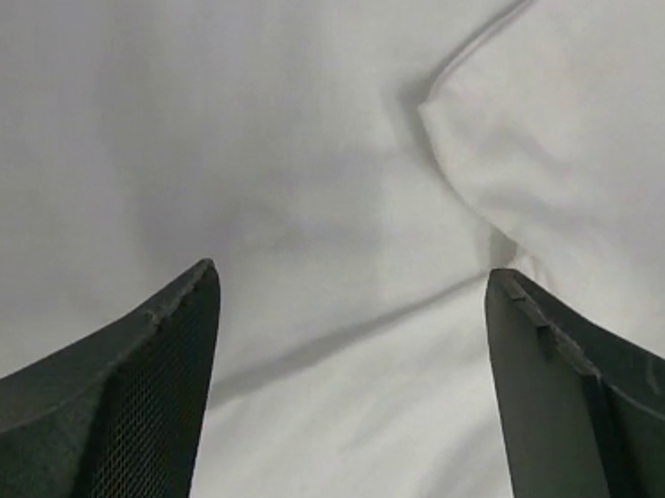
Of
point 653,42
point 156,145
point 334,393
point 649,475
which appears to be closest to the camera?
point 649,475

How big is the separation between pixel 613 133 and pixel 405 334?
0.102m

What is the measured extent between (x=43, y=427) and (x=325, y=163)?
14.3 cm

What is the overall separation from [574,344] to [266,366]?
0.408 feet

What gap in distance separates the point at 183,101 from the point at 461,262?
0.327ft

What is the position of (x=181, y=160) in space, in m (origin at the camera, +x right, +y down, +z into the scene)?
(-0.041, -0.024, 0.193)

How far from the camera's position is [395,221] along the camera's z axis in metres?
0.217

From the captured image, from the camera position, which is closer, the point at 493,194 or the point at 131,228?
the point at 131,228

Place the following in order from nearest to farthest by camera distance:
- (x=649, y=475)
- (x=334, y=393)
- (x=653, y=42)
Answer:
1. (x=649, y=475)
2. (x=334, y=393)
3. (x=653, y=42)

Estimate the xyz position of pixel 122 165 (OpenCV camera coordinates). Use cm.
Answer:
(-5.5, -2.2, 18.8)

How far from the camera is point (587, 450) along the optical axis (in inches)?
3.43

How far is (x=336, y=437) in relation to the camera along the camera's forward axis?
0.221 m

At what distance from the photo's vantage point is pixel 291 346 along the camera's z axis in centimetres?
21.2

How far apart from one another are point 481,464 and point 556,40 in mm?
145

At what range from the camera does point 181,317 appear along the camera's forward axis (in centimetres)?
12.2

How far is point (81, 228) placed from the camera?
0.188 meters

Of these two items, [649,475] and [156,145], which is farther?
[156,145]

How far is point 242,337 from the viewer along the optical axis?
207 mm

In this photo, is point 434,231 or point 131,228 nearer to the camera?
point 131,228

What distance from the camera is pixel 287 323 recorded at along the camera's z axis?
210mm

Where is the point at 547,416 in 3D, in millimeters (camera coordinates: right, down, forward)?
(32, 25, 104)

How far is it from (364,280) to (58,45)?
10.7 cm

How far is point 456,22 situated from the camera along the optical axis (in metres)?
0.214
